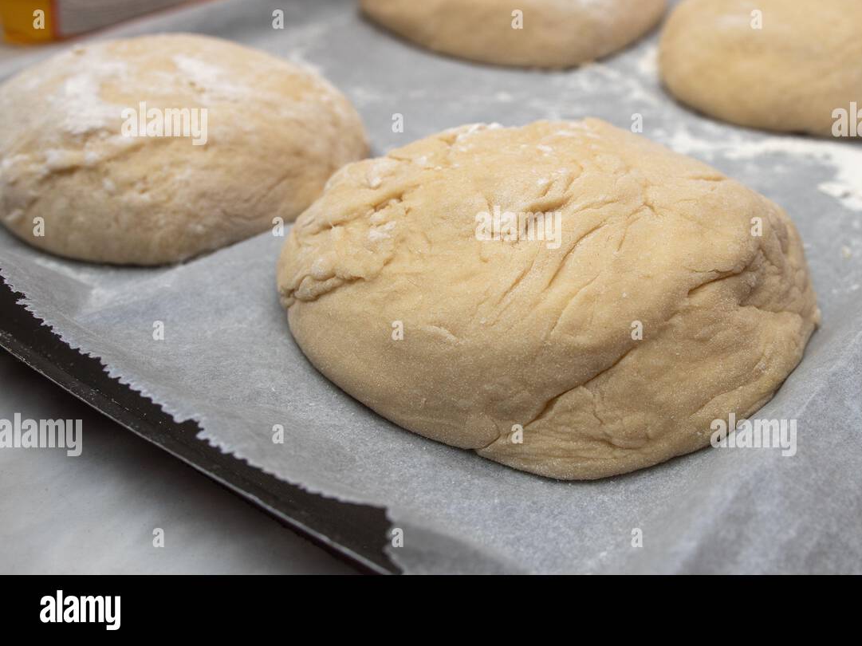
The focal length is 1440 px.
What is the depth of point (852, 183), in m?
0.580
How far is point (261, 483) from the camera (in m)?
0.414
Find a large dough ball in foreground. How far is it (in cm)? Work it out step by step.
Pixel: (548, 293)
Opposite edges: (278, 273), (817, 318)
Apparent size = √((817 - 278)² + (318 - 273)²) = 541 px
True size ≈ 17.0 cm
Distance = focal length × true size / apparent size = 1440 × 17.0 / 541 = 45.2 cm
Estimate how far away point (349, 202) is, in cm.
48.5
